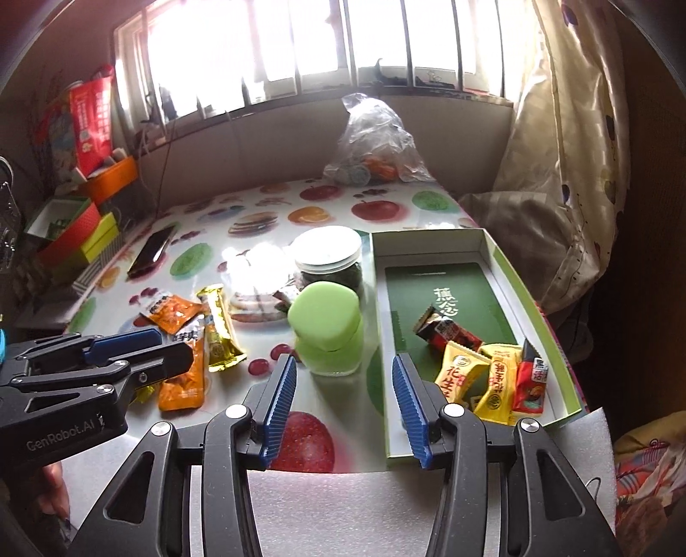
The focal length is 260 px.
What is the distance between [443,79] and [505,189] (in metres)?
0.345

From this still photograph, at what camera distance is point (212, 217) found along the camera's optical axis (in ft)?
1.703

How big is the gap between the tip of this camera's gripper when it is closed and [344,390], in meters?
0.087

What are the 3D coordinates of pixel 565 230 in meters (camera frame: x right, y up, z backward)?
(0.513, 0.141, -0.432)

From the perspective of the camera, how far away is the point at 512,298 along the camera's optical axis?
23.5 cm

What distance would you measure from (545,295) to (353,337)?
0.508 meters

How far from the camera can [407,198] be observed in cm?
46.2

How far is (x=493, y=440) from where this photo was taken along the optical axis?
6.4cm

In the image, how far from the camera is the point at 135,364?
0.324 feet

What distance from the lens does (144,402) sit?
19.9 centimetres

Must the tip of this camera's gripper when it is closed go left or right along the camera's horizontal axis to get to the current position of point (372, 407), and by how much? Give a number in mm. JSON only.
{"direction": "right", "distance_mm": 23}

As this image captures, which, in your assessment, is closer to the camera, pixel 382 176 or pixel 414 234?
pixel 414 234

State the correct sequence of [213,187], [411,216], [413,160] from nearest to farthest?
1. [411,216]
2. [413,160]
3. [213,187]

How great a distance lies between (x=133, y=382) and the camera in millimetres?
88

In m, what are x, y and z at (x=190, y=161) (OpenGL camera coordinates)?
(-0.424, 0.366, -0.586)

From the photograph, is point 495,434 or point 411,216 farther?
point 411,216

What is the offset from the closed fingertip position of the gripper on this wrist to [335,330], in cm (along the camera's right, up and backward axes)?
(-0.5, 1.1, -4.6)

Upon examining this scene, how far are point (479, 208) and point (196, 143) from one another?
78.0 cm

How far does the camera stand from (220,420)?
0.070 m

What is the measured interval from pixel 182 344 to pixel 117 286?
0.413 meters

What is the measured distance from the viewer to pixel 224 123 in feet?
1.781

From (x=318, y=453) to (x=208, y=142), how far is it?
2.444 ft

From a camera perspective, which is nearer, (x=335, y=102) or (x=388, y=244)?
(x=388, y=244)

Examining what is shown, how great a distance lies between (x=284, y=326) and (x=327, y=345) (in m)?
0.097

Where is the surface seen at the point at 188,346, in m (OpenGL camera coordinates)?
(-0.088, -0.032, -0.131)

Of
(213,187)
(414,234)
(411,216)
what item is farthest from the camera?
(213,187)

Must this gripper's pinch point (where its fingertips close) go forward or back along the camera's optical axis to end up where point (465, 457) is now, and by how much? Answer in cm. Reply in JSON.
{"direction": "back", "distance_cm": 7.4}
